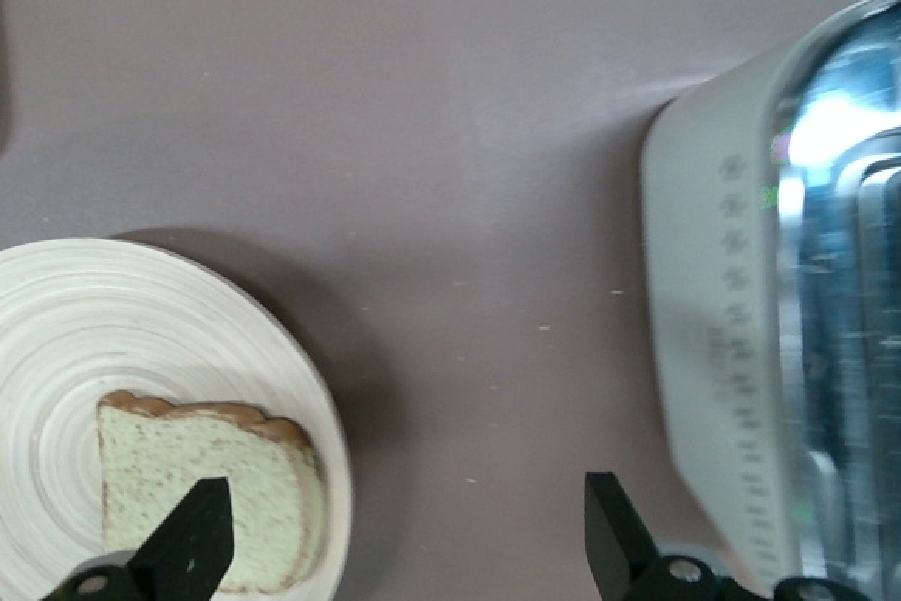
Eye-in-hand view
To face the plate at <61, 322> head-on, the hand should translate 224 mm left and 3 mm up.
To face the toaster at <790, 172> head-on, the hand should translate 113 mm right and 86 mm up.
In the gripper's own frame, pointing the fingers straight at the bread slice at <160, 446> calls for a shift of 161 mm left and 71 mm down.
